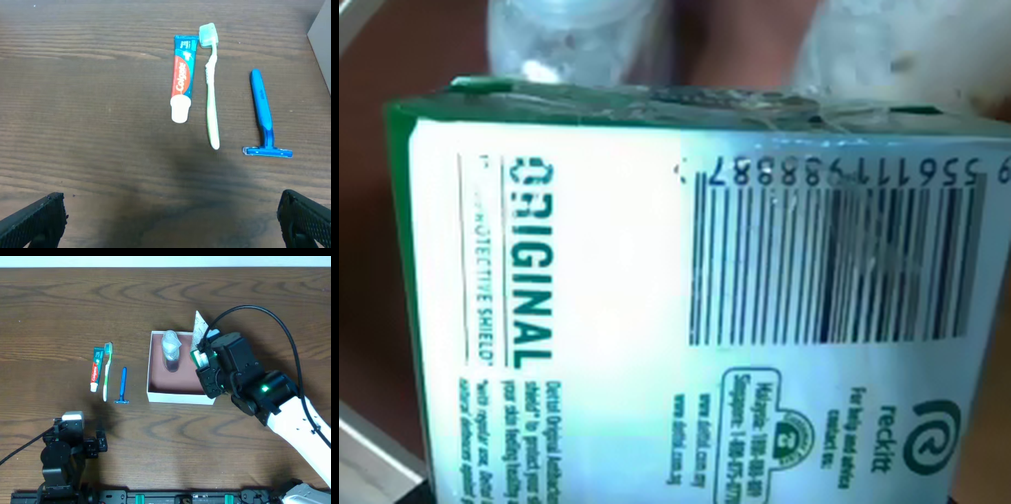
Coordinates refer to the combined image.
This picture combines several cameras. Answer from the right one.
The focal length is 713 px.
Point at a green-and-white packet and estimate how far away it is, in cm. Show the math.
Position in the image: (703, 314)
Edge pixels: (418, 371), (979, 371)
Apparent size = 979 − 418 = 561 px
Physical size ≈ 5.0 cm
Distance from the camera = focal length × physical size ÷ apparent size = 713 × 5.0 ÷ 561 = 6.4 cm
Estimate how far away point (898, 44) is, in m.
0.134
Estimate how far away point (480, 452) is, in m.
0.065
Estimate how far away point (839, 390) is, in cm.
6.5
